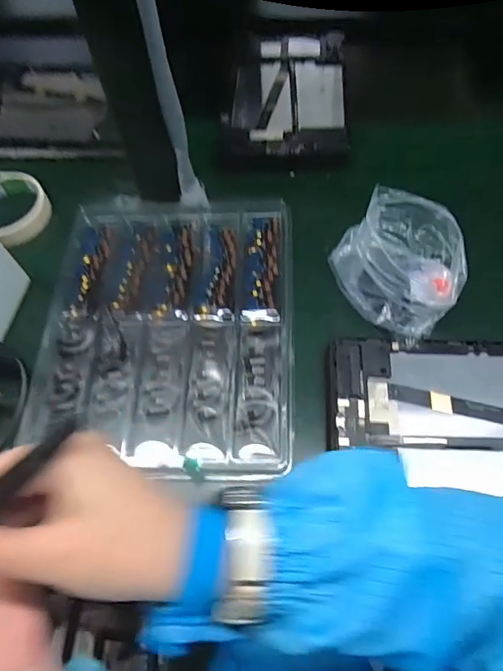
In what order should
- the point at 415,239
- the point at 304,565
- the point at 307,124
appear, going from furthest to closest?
the point at 307,124
the point at 415,239
the point at 304,565

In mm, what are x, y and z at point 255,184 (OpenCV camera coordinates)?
(4, -166, 509)

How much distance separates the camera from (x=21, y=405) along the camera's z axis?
0.39 meters

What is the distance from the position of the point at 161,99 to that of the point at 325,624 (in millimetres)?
404

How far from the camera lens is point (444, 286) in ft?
1.36

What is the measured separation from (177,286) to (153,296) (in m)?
0.03

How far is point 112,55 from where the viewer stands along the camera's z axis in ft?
1.24

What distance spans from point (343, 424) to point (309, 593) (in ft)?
0.55

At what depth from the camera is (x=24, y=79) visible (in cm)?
61.1

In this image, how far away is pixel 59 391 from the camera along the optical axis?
1.329 feet

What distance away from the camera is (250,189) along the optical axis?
50.8 centimetres

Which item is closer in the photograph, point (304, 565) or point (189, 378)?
point (304, 565)

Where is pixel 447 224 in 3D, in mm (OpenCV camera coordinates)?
(172, -98, 410)

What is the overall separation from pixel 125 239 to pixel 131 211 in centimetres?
3.9

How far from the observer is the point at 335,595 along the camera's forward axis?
0.661 feet

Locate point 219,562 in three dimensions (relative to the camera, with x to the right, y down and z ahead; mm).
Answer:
(-14, 99, 203)

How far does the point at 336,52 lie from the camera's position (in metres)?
0.60

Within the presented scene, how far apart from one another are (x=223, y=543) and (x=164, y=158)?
0.37 meters

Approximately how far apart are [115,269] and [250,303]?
0.14 m

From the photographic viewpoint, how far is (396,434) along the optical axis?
35.2 centimetres

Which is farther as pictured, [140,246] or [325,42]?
[325,42]

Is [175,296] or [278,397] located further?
[175,296]

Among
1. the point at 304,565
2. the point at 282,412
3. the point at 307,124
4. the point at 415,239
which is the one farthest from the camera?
the point at 307,124
